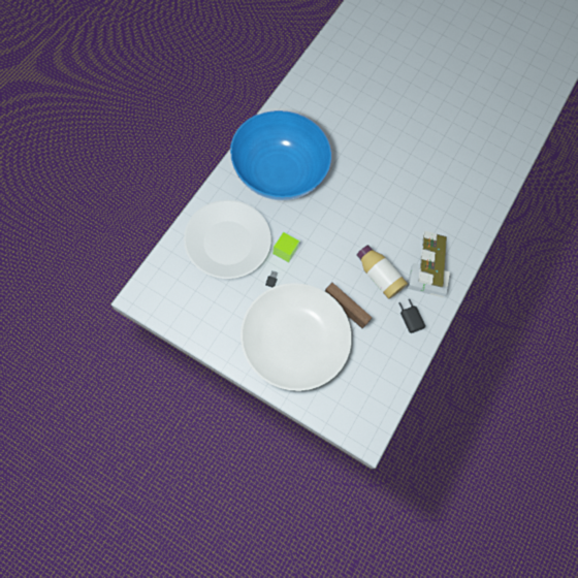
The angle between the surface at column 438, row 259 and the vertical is 75 degrees.
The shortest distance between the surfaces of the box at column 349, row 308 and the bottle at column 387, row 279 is 2.0 inches.
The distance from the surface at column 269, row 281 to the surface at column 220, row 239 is 4.7 inches.
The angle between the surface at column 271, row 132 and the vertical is 39 degrees.
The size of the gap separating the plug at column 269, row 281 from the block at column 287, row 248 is 1.1 inches.
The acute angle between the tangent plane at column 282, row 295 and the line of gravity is 49 degrees.
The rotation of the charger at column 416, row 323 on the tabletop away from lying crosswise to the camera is 69 degrees.
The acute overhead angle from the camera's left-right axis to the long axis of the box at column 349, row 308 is 43 degrees.
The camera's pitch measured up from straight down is 21 degrees.
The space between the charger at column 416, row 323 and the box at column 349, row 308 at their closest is 2.3 inches.
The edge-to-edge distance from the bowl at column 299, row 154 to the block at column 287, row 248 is 2.2 inches.
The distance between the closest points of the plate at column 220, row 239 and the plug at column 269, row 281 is 1.0 inches.
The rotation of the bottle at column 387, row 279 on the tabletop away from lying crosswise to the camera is 52 degrees.
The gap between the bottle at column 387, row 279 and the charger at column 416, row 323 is 0.6 inches.
